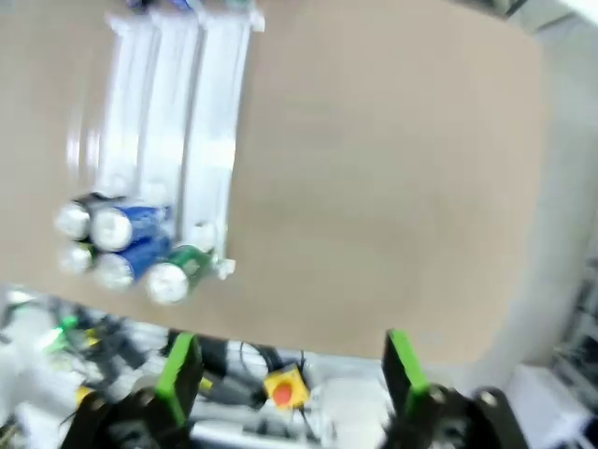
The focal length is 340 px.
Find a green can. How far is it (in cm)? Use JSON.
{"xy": [173, 278], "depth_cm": 36.1}
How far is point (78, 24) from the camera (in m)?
0.414
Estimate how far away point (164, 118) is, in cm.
44.9
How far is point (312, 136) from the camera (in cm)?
45.7
